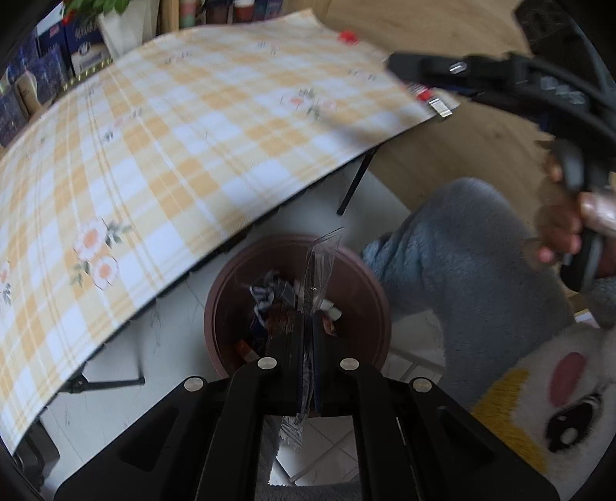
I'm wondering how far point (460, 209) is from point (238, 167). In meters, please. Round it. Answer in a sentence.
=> Between point (238, 167) and point (460, 209), the distance is 0.28 m.
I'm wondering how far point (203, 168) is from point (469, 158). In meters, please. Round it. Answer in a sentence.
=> Between point (469, 158) and point (203, 168), the distance is 0.73 m.
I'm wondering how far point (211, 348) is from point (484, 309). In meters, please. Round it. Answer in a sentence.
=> Between point (484, 309) and point (211, 348), the distance is 0.33 m.
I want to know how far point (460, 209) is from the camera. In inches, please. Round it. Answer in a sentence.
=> The camera sees point (460, 209) at a depth of 11 in.
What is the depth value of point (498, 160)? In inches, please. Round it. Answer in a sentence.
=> From the viewpoint of this photo, point (498, 160) is 19 in away.
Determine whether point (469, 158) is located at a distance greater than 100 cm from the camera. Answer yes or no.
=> no
